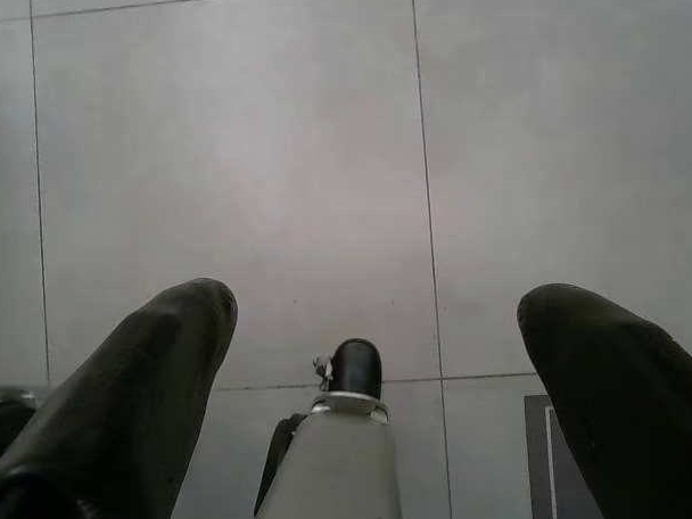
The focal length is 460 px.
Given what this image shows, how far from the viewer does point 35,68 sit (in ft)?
2.185

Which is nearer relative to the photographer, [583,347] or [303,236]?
[583,347]

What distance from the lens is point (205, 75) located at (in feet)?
2.135

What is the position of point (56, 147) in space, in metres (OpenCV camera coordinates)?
(-0.425, -0.165, 0.667)

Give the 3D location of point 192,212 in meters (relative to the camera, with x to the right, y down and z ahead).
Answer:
(-0.220, -0.068, 0.658)

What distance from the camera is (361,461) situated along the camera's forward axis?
0.247 meters

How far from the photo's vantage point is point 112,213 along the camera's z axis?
66.4cm

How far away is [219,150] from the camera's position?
65.3 centimetres

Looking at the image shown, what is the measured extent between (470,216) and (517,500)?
15.35 inches

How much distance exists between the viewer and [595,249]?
24.61 inches

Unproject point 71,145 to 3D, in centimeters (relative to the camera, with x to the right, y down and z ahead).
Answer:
(-40.3, -16.7, 66.6)

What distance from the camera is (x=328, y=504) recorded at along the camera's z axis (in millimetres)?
199

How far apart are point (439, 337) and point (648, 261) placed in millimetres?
295

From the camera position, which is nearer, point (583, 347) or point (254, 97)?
point (583, 347)

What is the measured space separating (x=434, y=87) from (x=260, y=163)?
0.265 metres

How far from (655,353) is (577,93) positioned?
0.661 m

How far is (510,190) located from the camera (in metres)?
0.632

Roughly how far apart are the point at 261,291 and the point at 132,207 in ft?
0.734

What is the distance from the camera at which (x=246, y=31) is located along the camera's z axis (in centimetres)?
64.6

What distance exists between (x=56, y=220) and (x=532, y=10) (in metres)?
0.737

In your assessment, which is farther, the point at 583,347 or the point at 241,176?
the point at 241,176
